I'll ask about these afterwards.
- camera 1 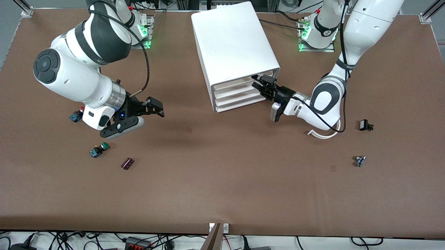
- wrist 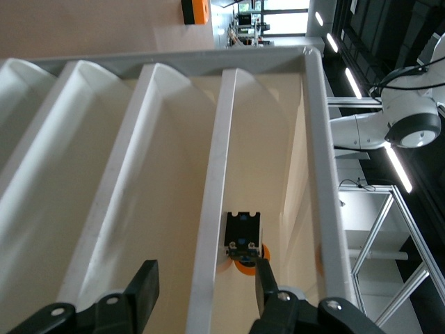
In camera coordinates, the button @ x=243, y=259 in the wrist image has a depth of 9.5 inches.
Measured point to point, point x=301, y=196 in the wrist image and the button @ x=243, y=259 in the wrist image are 3.2 inches apart.
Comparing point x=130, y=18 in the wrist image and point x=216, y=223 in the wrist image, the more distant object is point x=130, y=18 in the wrist image.
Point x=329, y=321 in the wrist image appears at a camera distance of 3.9 inches.
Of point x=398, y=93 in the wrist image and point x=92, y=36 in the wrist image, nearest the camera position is point x=92, y=36 in the wrist image.
